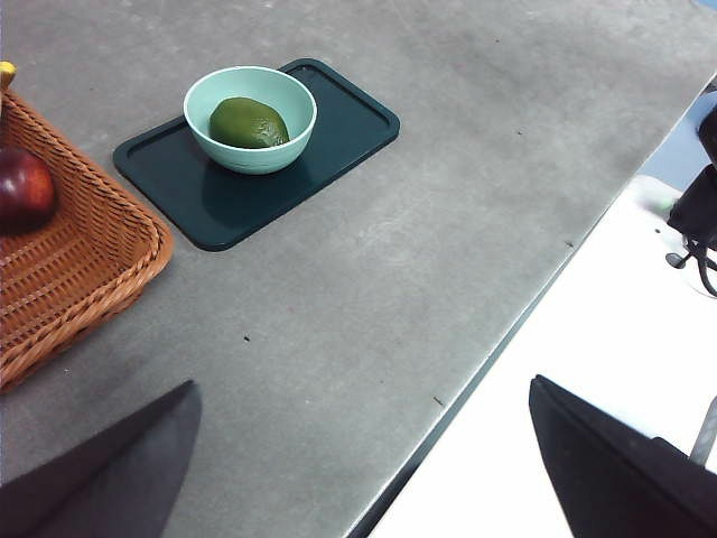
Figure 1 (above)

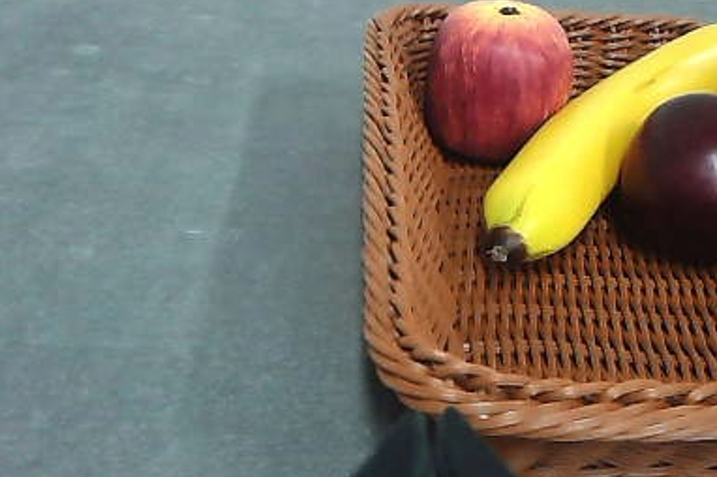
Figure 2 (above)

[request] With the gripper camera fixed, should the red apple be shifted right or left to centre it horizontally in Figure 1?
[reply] Right.
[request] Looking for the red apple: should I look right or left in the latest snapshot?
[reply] Right.
